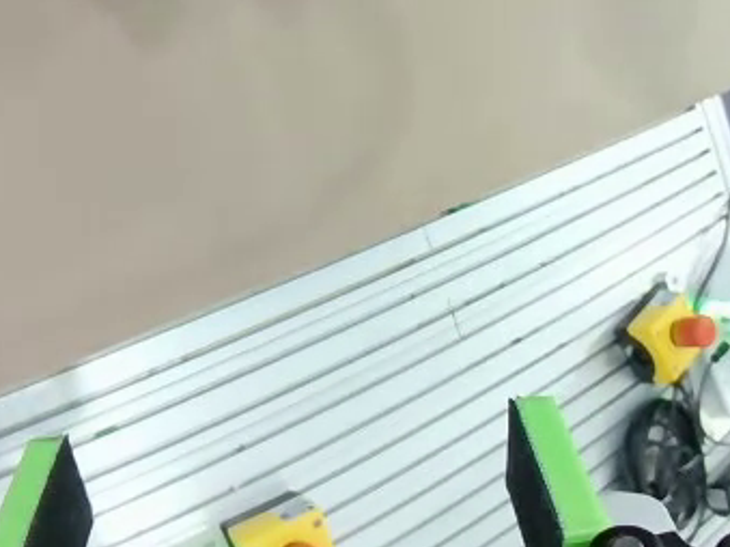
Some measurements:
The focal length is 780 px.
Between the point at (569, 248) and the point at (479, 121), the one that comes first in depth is the point at (479, 121).
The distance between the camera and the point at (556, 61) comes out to 66.0 cm.
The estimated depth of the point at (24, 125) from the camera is 44.8 cm.
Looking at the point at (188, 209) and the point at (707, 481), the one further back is the point at (707, 481).
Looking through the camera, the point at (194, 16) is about 50.4 cm away.
